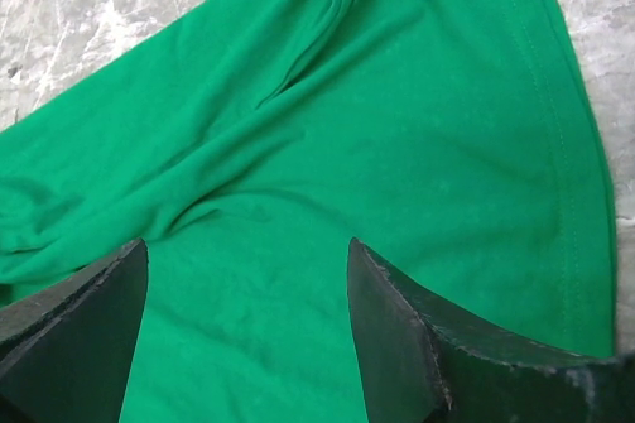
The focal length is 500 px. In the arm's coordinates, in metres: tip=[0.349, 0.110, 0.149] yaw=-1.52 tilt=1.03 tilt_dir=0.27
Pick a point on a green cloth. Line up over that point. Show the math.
Green cloth: at (378, 144)
Going straight down, the gripper lands at: (338, 252)
Gap right in the image ≈ 0.024 m
Gap up in the image ≈ 0.060 m
Image right, in the arm's axes = (cos(yaw), sin(yaw)) = (cos(-1.52), sin(-1.52)) = (0.051, -0.999)
Image up, in the arm's axes = (-sin(yaw), cos(yaw)) = (0.999, 0.051)
Move = gap right * image right + gap up * image up = 0.024 * (0.051, -0.999) + 0.060 * (0.999, 0.051) = (0.061, -0.021) m
Target = tip + move = (0.349, 0.110) + (0.061, -0.021) = (0.410, 0.089) m
Distance to move = sqrt(0.061^2 + (-0.021)^2) = 0.065 m
Already lined up (within 0.02 m)? 0.065 >= 0.02, so no
